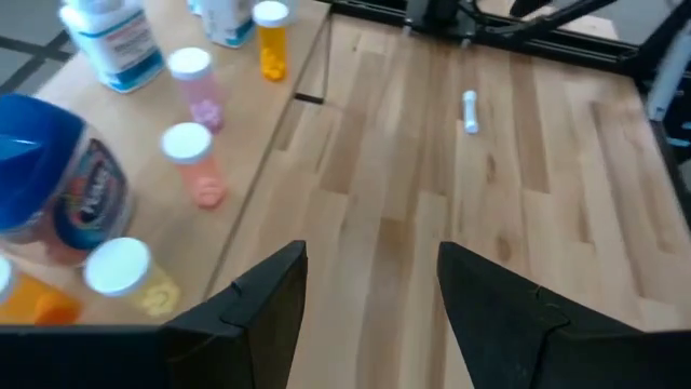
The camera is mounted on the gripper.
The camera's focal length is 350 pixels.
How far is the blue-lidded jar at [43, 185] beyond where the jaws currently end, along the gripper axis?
5.7 cm
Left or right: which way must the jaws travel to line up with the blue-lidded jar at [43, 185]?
left
